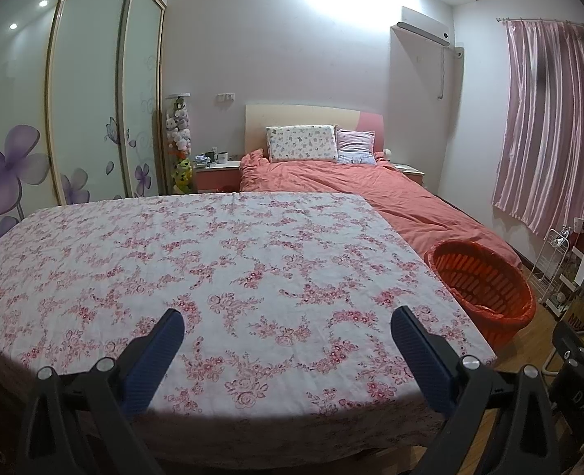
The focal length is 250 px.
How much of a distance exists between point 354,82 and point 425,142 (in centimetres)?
121.3

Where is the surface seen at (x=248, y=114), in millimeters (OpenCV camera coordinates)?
(-422, -1203, 2248)

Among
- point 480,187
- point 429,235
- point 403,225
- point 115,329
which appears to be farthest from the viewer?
point 480,187

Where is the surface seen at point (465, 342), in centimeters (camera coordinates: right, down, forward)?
(22.9, 13.6, 25.3)

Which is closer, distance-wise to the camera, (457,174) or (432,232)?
(432,232)

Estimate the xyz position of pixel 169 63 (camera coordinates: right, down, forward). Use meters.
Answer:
(-1.227, -1.765, 1.879)

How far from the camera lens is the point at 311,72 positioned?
7.237ft

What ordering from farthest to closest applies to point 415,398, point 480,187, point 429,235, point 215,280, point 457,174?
point 457,174, point 480,187, point 429,235, point 215,280, point 415,398

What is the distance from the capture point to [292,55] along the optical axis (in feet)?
6.86

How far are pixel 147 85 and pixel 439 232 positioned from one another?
252.2 centimetres

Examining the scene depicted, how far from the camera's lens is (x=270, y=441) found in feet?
0.63

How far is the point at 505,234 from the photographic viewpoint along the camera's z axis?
2036mm

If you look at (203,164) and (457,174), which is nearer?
(203,164)

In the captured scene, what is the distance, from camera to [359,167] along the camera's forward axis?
2.24 m

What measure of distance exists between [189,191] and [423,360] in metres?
2.56

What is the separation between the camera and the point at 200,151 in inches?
93.78

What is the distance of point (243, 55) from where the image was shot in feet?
6.59

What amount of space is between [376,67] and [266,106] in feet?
4.45

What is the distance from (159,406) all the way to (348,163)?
7.939ft

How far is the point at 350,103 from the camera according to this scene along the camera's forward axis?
2.42 metres

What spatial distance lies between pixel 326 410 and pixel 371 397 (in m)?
0.05

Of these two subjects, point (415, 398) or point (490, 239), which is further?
point (490, 239)

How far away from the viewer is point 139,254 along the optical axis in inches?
15.43
